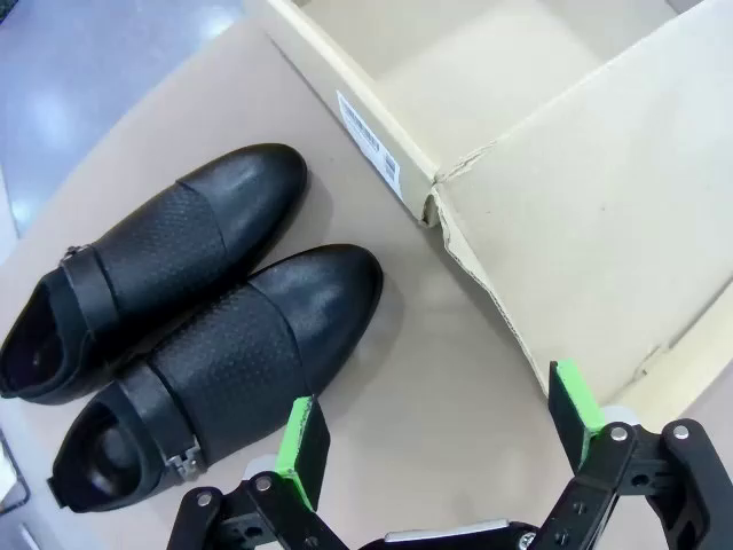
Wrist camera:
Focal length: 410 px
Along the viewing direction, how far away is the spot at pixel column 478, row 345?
About 26.0 cm.
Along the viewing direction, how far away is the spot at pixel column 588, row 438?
About 9.4 cm.
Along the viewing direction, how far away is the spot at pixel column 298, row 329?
About 23.8 cm.
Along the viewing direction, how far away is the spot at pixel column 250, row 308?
About 23.6 cm.
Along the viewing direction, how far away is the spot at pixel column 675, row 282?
About 21.9 cm.
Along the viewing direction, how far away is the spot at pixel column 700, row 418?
About 24.1 cm.
